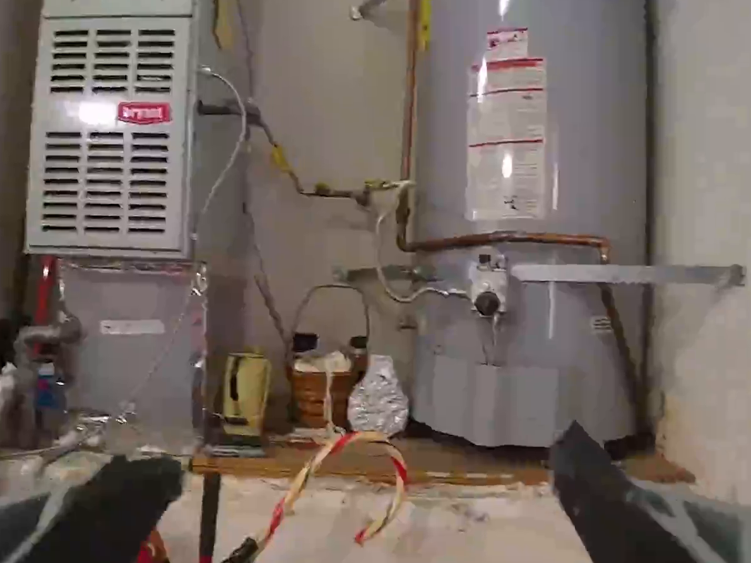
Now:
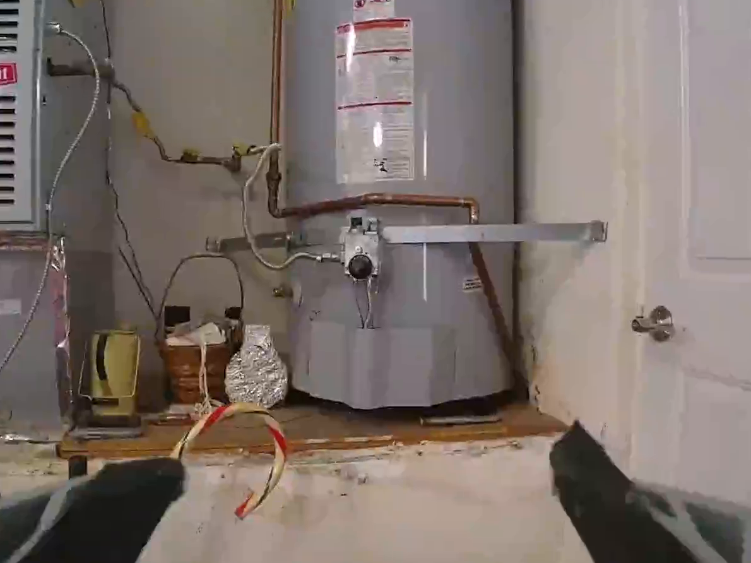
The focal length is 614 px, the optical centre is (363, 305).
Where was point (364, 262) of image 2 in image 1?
[491, 299]
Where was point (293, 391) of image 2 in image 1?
[414, 422]
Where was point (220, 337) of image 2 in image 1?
[345, 366]
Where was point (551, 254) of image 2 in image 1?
[685, 297]
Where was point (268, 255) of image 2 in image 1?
[395, 288]
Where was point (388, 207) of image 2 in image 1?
[517, 244]
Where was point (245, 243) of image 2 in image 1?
[373, 275]
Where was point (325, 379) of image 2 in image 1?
[447, 413]
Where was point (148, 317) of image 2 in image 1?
[278, 342]
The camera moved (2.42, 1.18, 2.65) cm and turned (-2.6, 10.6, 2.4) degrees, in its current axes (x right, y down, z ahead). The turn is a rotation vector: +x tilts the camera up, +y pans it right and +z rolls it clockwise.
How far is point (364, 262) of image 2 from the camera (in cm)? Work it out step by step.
In image 1: (491, 299)
Lens distortion: small
Corrected for the turn = (491, 299) rotated by (2.6, -10.6, -2.4) degrees = (375, 269)
Disparity in x = 375 - 364 = 11 px
Pixels from centre = 375 - 363 = 12 px
Depth = (focal length · move right - pixels from centre · move ahead) / disparity = (614 · 2.42 - 12 · 2.65) / 11 = (1485.88 - 31.8) / 11 = 1454.08 / 11 = 132.2 cm
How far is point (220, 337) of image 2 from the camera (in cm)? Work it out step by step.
In image 1: (345, 366)
Lens distortion: small
Corrected for the turn = (345, 366) rotated by (2.6, -10.6, -2.4) degrees = (232, 342)
Disparity in x = 232 - 220 = 12 px
Pixels from centre = 232 - 363 = -131 px
Depth = (focal length · move right - pixels from centre · move ahead) / disparity = (614 · 2.42 - (-131) · 2.65) / 12 = (1485.88 - (-347.15)) / 12 = 1833.03 / 12 = 152.8 cm
